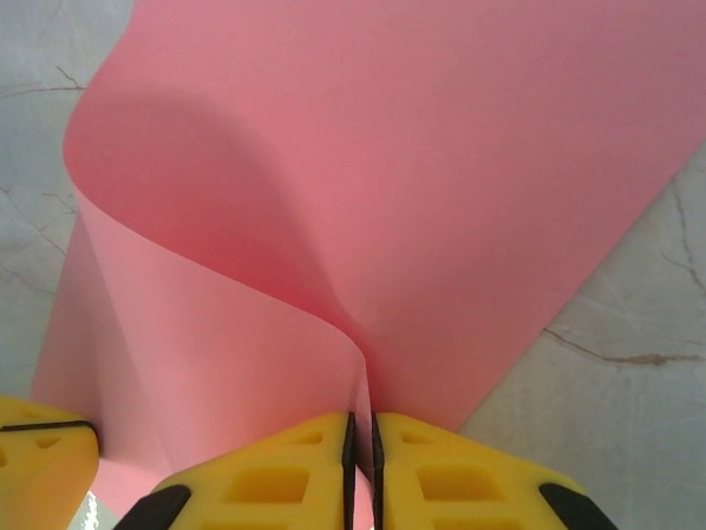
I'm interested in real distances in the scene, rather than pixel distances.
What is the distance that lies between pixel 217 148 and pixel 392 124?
3.6cm

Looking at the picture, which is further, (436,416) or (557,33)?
(436,416)

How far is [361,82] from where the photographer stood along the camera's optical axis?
7.8cm

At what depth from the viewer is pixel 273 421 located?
102mm

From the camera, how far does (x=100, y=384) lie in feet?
0.40

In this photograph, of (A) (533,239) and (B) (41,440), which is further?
(B) (41,440)

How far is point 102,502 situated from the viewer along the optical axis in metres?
0.14

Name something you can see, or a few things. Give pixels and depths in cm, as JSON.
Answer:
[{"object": "sheet", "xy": [431, 177], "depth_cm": 7.8}]

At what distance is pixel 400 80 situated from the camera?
0.248ft

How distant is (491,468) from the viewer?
0.07 meters

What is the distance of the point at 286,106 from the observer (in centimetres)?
8.4

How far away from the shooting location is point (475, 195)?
0.249 feet

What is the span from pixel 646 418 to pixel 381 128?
2.54 inches

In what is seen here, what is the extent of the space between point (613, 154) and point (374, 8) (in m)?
0.04

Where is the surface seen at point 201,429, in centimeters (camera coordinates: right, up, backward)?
(-3.6, -3.9, -11.1)

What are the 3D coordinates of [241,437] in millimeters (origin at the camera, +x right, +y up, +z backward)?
(-26, -40, -107)

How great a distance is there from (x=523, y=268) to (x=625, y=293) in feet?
0.05

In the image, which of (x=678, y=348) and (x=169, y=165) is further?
(x=169, y=165)
